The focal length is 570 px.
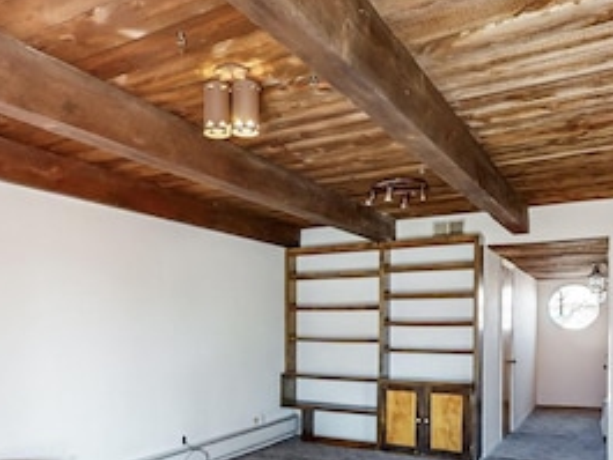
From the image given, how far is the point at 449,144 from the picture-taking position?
3292mm

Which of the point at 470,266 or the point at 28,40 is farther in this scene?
the point at 470,266

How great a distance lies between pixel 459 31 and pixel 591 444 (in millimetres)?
6222

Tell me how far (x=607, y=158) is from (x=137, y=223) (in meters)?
3.63

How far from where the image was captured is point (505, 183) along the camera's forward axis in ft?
16.1

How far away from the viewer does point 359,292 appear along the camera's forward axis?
6800 millimetres

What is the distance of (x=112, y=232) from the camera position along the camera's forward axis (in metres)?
4.56

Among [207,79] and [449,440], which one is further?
[449,440]

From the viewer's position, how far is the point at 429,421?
19.8 feet

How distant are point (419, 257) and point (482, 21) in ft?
14.1

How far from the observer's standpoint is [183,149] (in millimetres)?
3381

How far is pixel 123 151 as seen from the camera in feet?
9.93

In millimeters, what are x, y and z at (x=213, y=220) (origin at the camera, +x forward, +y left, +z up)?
(5540, 934, 48)

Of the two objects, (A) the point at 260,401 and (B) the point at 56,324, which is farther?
(A) the point at 260,401

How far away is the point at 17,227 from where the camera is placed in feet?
12.3

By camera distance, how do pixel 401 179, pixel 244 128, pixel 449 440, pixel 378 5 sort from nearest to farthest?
1. pixel 378 5
2. pixel 244 128
3. pixel 401 179
4. pixel 449 440

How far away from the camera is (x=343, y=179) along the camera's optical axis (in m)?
4.87

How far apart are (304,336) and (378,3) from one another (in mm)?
5139

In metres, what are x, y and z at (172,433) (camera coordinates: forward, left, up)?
(4.91, 1.26, -1.90)

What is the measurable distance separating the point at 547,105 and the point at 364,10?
155 cm

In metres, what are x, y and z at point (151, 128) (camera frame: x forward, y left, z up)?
(3.13, 0.86, 0.52)

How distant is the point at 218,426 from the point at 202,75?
3.93 meters

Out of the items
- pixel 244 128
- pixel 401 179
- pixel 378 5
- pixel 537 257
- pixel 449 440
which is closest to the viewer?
pixel 378 5
